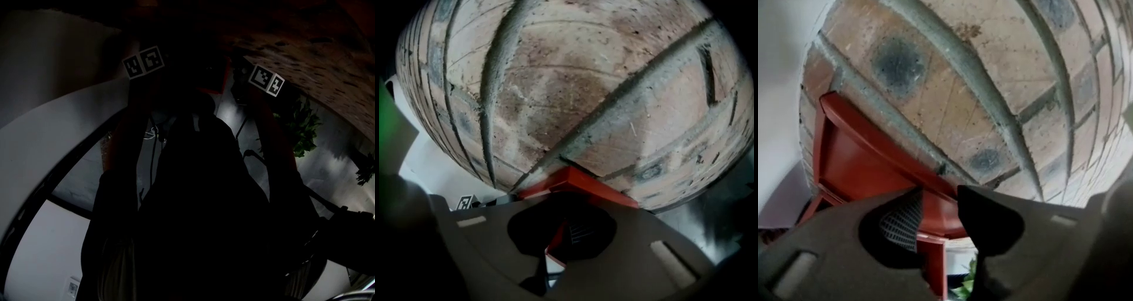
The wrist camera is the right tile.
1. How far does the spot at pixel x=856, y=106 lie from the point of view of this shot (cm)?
Maybe 6.9 centimeters.
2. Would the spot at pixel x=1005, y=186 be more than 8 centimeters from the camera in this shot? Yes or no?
yes
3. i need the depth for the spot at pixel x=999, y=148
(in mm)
I'd say 95 millimeters.
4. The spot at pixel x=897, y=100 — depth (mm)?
Approximately 68 millimeters.
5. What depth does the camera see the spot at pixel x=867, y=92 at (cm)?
6.3 centimeters from the camera.
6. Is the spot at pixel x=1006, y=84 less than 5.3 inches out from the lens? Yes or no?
yes
